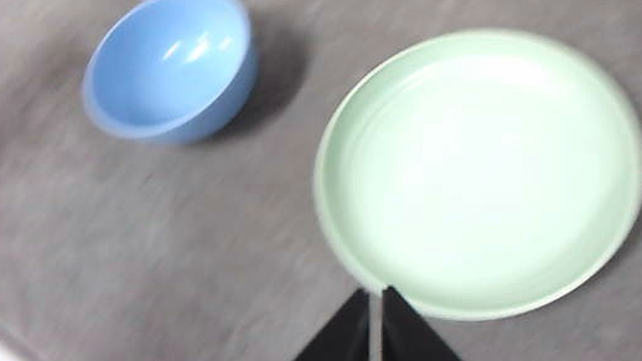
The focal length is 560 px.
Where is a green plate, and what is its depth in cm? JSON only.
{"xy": [481, 171], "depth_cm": 36.9}
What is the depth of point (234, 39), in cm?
45.5
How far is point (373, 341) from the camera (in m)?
0.34
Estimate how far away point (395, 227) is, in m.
0.37
